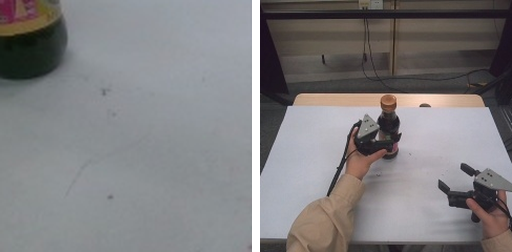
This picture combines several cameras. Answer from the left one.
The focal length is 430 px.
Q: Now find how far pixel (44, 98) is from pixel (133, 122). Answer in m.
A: 0.061 meters
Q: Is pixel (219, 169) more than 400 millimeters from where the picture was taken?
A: no
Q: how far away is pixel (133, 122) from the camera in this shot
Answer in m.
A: 0.248 meters
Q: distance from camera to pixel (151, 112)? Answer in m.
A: 0.256 meters
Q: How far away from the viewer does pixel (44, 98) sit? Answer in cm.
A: 26.9 centimeters
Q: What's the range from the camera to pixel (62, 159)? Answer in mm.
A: 224 millimeters
